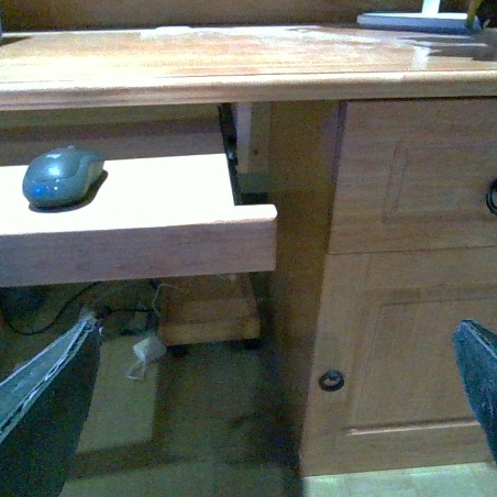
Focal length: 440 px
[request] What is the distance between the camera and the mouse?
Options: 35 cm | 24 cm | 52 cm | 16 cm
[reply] 35 cm
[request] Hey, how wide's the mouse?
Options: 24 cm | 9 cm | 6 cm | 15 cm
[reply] 6 cm
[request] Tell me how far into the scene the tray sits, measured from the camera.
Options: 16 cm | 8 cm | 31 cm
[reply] 31 cm
